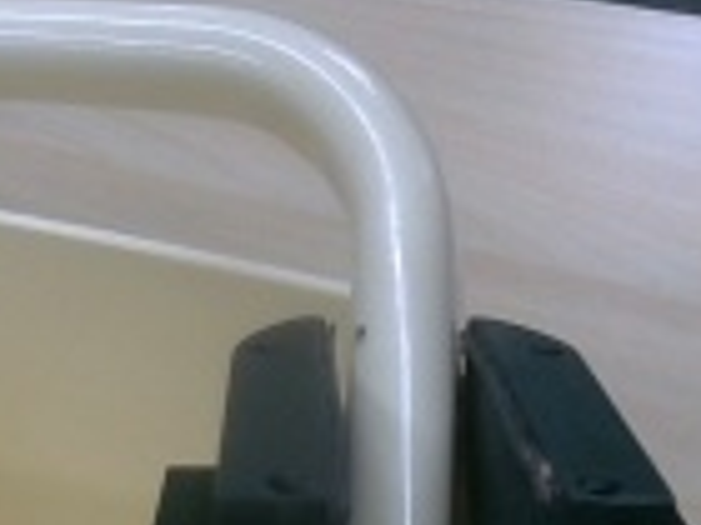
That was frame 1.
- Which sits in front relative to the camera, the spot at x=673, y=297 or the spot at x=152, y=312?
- the spot at x=152, y=312
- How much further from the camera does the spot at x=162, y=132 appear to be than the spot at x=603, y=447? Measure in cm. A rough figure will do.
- 30cm
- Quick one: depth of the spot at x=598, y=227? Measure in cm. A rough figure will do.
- 33cm
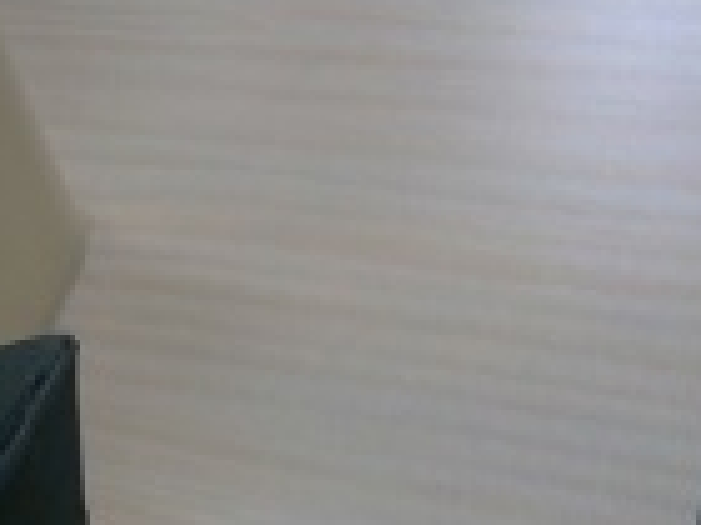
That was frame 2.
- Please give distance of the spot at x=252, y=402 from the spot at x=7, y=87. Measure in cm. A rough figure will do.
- 8cm
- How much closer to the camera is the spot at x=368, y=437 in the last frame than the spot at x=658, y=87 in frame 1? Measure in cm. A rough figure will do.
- 14cm
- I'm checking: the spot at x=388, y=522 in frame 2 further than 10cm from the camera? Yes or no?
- yes
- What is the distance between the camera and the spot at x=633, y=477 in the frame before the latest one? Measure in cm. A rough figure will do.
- 7cm
